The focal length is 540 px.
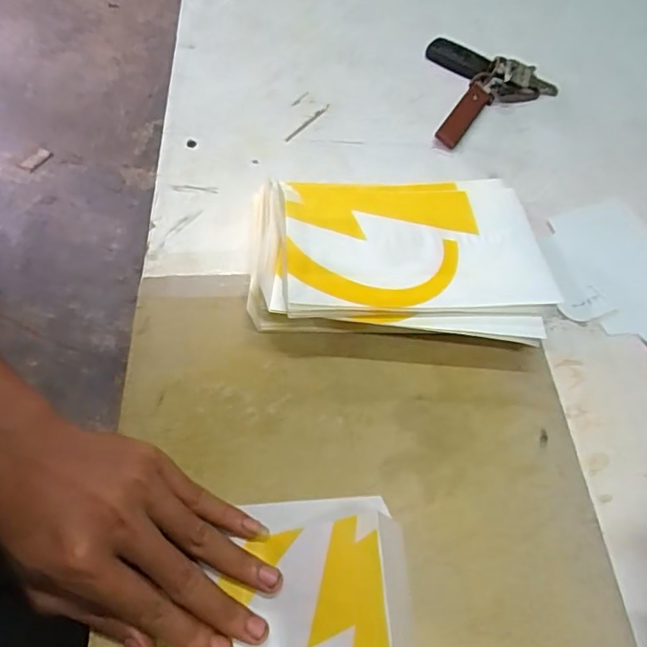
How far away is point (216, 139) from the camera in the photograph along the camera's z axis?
0.49m

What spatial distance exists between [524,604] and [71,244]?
1.30m

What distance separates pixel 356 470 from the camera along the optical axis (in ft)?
1.08

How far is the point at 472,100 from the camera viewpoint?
0.49m

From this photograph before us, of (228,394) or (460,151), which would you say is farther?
(460,151)

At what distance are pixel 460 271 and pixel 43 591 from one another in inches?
11.61

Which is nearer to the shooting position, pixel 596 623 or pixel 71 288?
pixel 596 623

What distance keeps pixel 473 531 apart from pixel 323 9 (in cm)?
54.8

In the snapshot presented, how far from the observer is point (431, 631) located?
0.29m

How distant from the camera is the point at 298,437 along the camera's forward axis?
0.34 m

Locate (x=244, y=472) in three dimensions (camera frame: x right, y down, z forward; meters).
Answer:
(-0.047, 0.089, 0.325)

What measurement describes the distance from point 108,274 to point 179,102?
84.8cm

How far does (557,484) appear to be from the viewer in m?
0.33

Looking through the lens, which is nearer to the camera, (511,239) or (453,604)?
(453,604)

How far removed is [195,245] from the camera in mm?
422

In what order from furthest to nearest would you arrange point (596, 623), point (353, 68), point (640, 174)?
1. point (353, 68)
2. point (640, 174)
3. point (596, 623)

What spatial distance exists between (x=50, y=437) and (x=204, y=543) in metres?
0.10

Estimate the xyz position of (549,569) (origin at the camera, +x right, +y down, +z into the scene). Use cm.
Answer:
(12.4, 13.5, 30.4)

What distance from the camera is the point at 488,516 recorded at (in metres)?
0.32

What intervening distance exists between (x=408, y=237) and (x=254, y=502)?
0.20m

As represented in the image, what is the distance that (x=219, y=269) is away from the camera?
41.2 centimetres

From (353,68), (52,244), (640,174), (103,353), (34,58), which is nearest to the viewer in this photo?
(640,174)

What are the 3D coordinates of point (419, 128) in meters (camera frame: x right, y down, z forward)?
(0.086, -0.176, 0.486)
